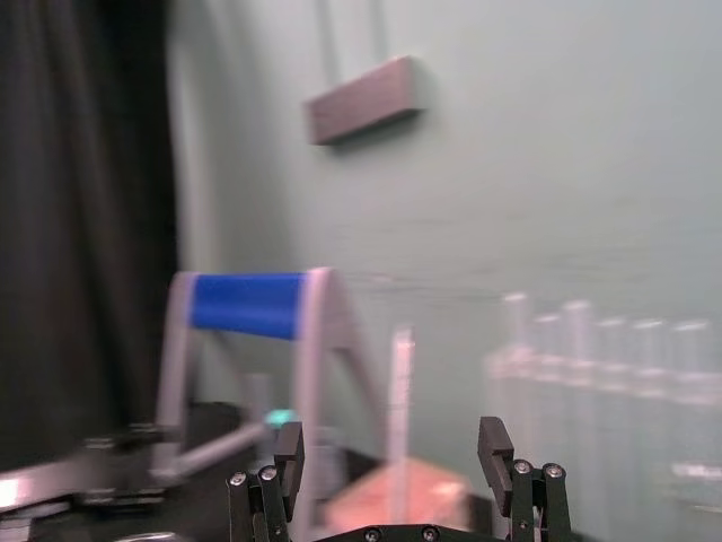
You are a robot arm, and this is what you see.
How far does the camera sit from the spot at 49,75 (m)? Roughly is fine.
Estimated at 0.93 m.
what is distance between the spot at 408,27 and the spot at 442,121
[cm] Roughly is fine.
It's about 17 cm.
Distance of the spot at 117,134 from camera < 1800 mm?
Yep
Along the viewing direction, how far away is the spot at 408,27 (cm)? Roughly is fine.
Somewhere near 75 cm.
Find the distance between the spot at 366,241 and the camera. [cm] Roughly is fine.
90 cm or so.
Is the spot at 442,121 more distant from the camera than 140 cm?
Nope
